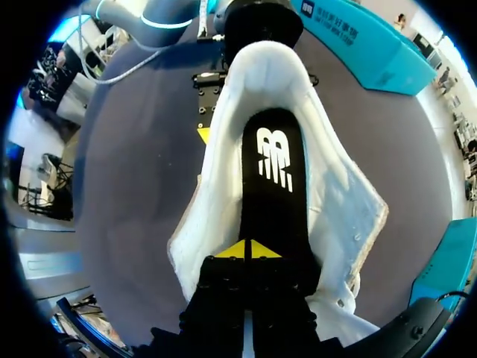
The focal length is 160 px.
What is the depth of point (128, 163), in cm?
17.8
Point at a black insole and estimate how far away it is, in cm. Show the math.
Position in the image: (273, 175)
Opposite edges: (242, 208), (305, 199)
Size in the image = sqrt((305 - 242)^2 + (208 - 199)^2) = 64 px
Physical size: about 5.4 cm
Distance = focal length * physical size / size in the image = 160 * 5.4 / 64 = 13.5 cm
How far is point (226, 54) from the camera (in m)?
0.120
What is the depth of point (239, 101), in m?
0.102
